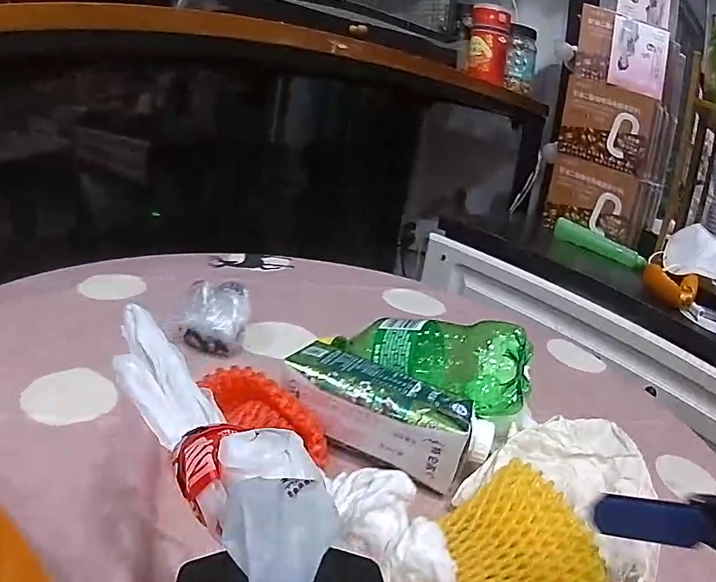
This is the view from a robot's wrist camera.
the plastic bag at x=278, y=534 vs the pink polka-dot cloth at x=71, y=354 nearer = the plastic bag
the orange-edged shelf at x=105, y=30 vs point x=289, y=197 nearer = the orange-edged shelf at x=105, y=30
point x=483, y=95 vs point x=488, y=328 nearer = point x=488, y=328
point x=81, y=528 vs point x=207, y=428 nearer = point x=207, y=428
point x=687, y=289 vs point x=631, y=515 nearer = point x=631, y=515
